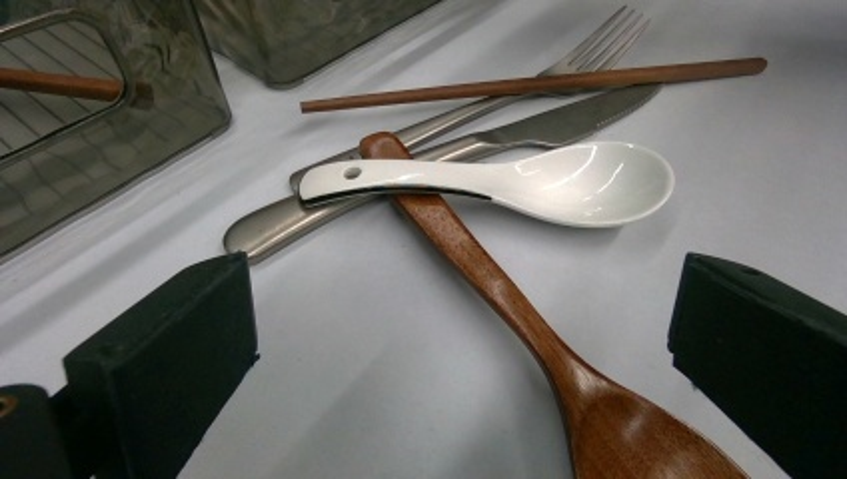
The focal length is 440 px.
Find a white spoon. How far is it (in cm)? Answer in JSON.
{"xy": [592, 184], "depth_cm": 16.5}
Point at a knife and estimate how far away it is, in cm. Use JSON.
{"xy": [284, 222], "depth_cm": 15.4}
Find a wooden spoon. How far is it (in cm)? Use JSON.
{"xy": [630, 440], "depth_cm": 10.6}
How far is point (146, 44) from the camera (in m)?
0.142
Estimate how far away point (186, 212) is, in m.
0.159
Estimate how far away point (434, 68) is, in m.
0.223
